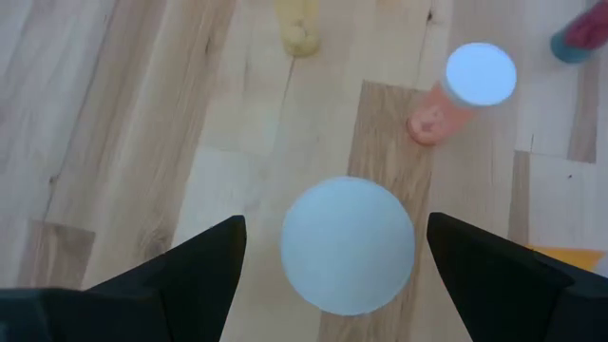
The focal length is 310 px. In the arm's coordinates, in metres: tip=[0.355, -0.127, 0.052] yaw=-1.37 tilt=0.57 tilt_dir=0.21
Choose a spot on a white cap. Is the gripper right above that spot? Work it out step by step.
White cap: pixel (349, 246)
Spot straight below the gripper: (335, 227)
Gap right in the image ≈ 0.004 m
Gap up in the image ≈ -0.006 m
Image right, in the arm's axes = (cos(yaw), sin(yaw)) = (cos(-1.37), sin(-1.37)) = (0.199, -0.980)
Image up, in the arm's axes = (-sin(yaw), cos(yaw)) = (0.980, 0.199)
Move = gap right * image right + gap up * image up = 0.004 * (0.199, -0.980) + (-0.006) * (0.980, 0.199) = (-0.005, -0.005) m
New position = tip + move = (0.355, -0.127) + (-0.005, -0.005) = (0.350, -0.132) m
Length of the move = sqrt((-0.005)^2 + (-0.005)^2) = 0.007 m
Lined up (within 0.02 m)? 0.007 < 0.02, so yes
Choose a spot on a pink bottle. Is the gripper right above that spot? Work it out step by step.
Pink bottle: pixel (446, 105)
Spot straight below the gripper: (335, 227)
Gap right in the image ≈ 0.048 m
Gap up in the image ≈ 0.050 m
Image right, in the arm's axes = (cos(yaw), sin(yaw)) = (cos(-1.37), sin(-1.37)) = (0.199, -0.980)
Image up, in the arm's axes = (-sin(yaw), cos(yaw)) = (0.980, 0.199)
Move = gap right * image right + gap up * image up = 0.048 * (0.199, -0.980) + 0.050 * (0.980, 0.199) = (0.059, -0.037) m
New position = tip + move = (0.355, -0.127) + (0.059, -0.037) = (0.414, -0.164) m
Length of the move = sqrt(0.059^2 + (-0.037)^2) = 0.070 m
Lined up (within 0.02 m)? 0.070 >= 0.02, so no
